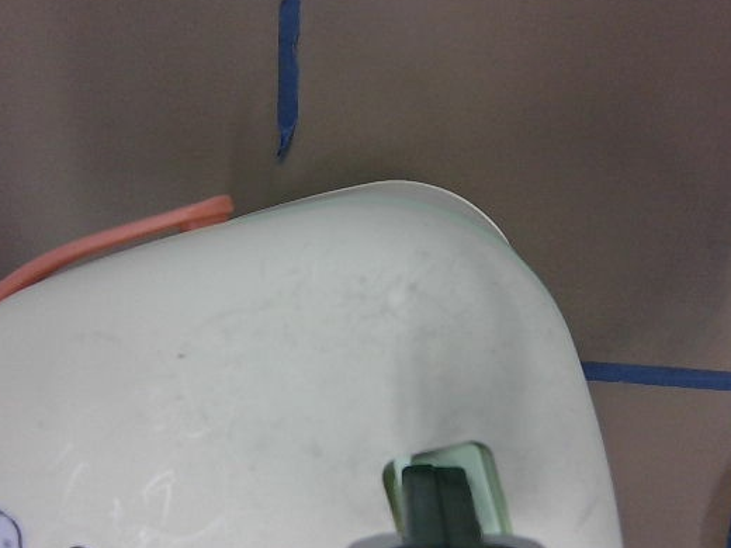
Is pixel [326, 538] at a shallower depth than pixel [645, 163]?

yes

How far away does pixel [620, 357] sit from the point where this was shot?

324 mm.

please estimate depth for pixel [35, 11]

Approximately 333 mm.

Is pixel [132, 170] nearer than 200 mm to the camera or not?

no

Compute the depth of pixel [279, 33] in camera coordinates.

317 mm or so.

How far into the scene is pixel [54, 162], counting from the camera?

Roughly 348 mm.

